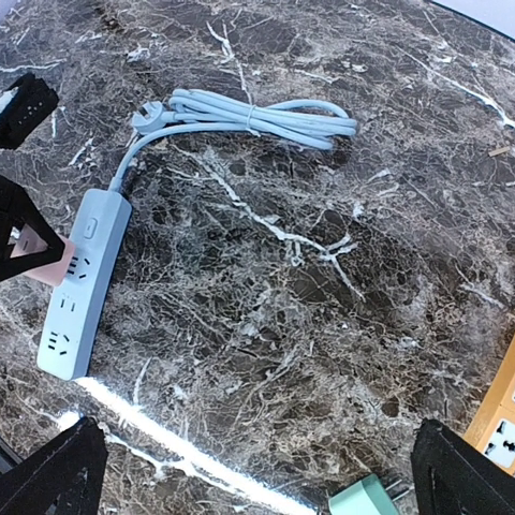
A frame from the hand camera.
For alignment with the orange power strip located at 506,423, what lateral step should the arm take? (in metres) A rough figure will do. Right by 0.20 m
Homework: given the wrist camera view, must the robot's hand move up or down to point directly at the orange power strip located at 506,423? Down
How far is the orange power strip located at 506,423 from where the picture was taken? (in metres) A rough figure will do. 0.23 m
